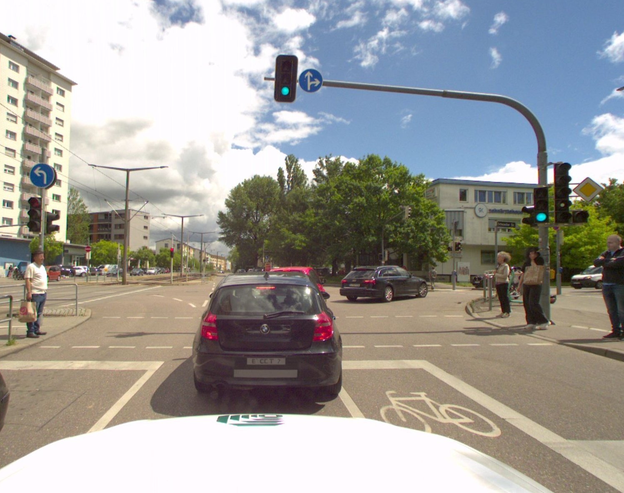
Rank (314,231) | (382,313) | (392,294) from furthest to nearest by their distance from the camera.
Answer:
(314,231) → (392,294) → (382,313)

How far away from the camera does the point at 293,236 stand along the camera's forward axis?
149 feet

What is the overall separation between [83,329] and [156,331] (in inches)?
72.9

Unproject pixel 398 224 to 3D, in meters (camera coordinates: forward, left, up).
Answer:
(35.93, -6.94, 1.73)

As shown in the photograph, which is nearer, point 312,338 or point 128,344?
point 312,338

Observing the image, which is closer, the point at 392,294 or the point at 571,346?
the point at 571,346

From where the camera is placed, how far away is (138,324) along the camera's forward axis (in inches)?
376

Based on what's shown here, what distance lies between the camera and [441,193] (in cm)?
4500

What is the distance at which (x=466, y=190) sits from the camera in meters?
46.8

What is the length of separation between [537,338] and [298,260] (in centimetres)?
4278

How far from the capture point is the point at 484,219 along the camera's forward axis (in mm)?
46237

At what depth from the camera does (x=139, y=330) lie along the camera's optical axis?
8.63 m

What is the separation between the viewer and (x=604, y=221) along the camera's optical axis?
4197 centimetres

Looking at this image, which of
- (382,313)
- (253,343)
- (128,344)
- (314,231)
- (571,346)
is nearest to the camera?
(253,343)

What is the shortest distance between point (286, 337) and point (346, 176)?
44468 millimetres

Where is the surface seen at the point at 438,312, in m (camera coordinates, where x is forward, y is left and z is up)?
(13.00, -3.67, -1.99)

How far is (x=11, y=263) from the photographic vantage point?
48456mm

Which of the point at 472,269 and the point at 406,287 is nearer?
the point at 406,287

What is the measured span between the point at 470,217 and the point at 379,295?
1293 inches

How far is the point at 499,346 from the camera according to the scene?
7.73 meters

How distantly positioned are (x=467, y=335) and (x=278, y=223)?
150 feet

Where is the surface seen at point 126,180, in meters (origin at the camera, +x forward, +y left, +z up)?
(31.48, 15.42, 5.38)

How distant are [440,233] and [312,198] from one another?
1678 cm
